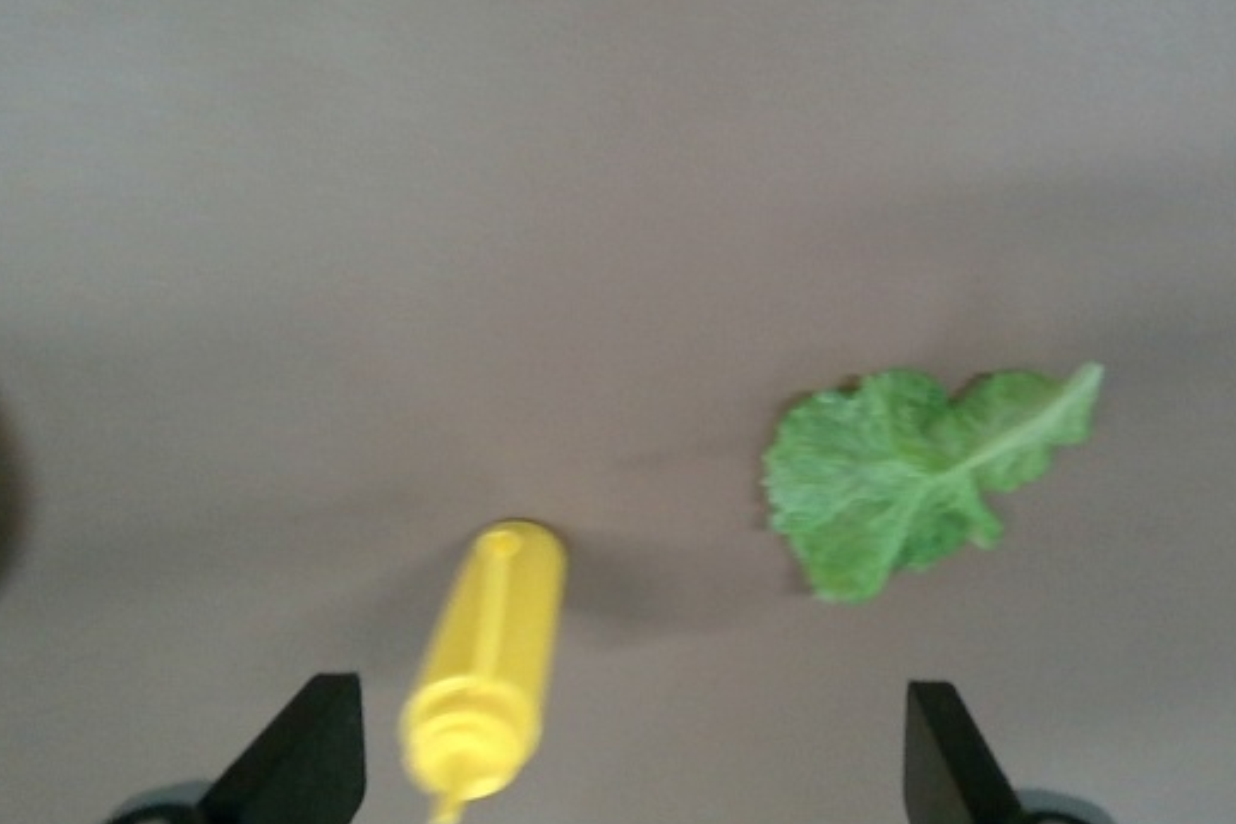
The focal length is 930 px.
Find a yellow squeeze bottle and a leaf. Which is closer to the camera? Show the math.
Yellow squeeze bottle: pixel (470, 724), depth ≈ 33.2 cm
Leaf: pixel (885, 465), depth ≈ 45.5 cm
Compare the depths: 33.2 < 45.5
Answer: yellow squeeze bottle
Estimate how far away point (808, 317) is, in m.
0.45
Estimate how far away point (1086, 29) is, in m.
0.43
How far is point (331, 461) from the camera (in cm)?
45.3
